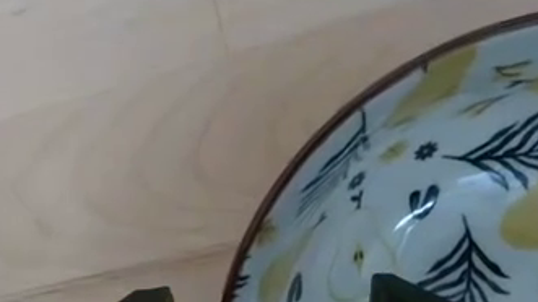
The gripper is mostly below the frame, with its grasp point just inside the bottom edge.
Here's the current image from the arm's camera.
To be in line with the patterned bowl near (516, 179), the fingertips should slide 2.3 inches to the right.
